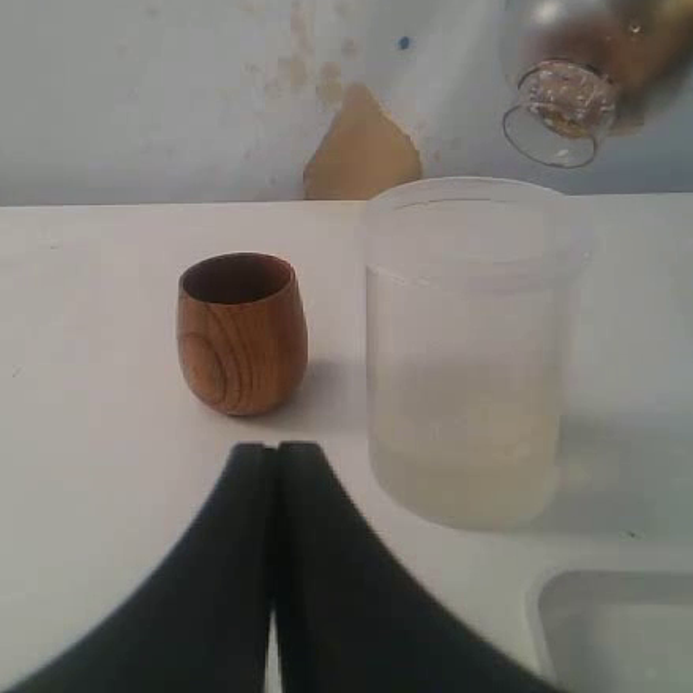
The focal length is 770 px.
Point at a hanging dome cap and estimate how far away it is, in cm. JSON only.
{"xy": [605, 22], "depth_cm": 26.1}
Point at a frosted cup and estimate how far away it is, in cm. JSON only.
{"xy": [471, 354], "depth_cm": 31.8}
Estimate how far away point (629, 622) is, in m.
0.324
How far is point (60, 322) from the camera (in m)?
0.546
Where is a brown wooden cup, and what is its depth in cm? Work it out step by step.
Location: (242, 332)
Opposite edges: (242, 253), (242, 415)
Span in the image = 415 - 253 = 162 px
Real span ~ 9.2 cm
Depth = focal length * real span / span in the image = 770 * 9.2 / 162 = 43.7 cm
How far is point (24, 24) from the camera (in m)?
0.665
